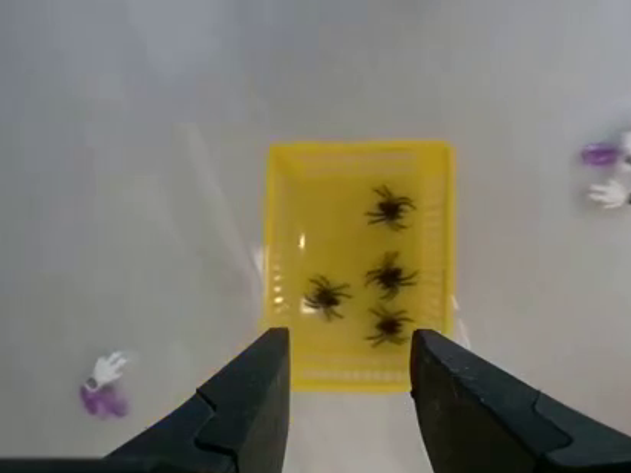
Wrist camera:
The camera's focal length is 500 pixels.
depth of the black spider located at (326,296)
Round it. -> Around 14 inches.
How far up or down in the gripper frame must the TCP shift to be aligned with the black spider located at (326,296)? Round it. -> Down: 3 inches.
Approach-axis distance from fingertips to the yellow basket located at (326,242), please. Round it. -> Approximately 10 inches.
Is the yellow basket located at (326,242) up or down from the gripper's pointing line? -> Down.
